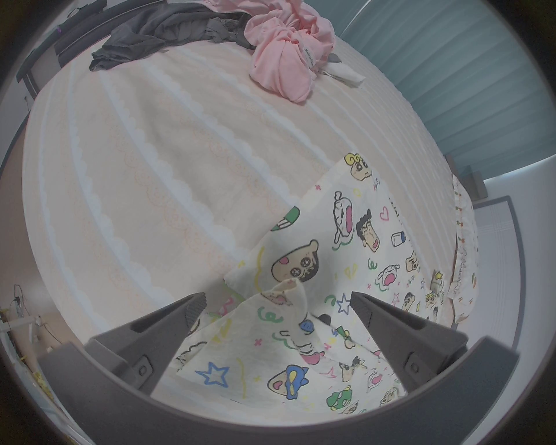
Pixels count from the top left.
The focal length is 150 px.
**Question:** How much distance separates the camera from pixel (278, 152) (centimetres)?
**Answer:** 16.3

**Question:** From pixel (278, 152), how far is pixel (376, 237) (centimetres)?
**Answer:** 17.4

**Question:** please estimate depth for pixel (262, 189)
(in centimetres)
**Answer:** 14.9

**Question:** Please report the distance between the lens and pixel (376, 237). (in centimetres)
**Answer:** 18.8

